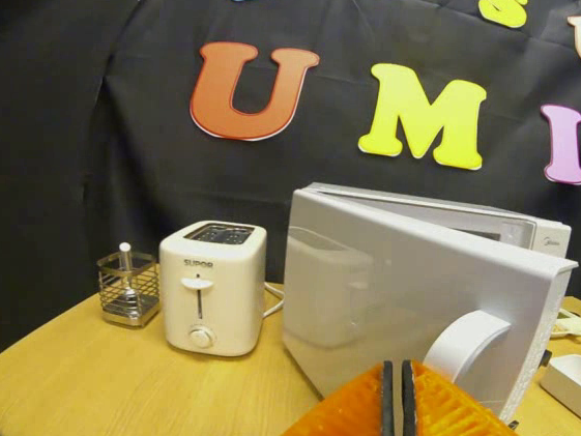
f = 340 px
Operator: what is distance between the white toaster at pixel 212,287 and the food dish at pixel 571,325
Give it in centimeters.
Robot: 63.7
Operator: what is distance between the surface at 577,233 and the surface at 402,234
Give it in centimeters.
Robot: 91.7
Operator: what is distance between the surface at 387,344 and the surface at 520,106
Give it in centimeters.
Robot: 89.0
